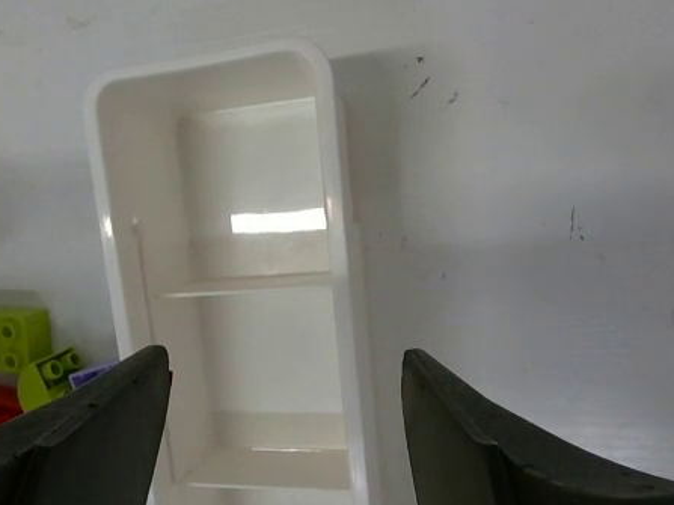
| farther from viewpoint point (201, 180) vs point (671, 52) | point (201, 180) |
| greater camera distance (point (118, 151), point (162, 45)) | point (162, 45) |
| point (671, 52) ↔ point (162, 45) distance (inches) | 8 |
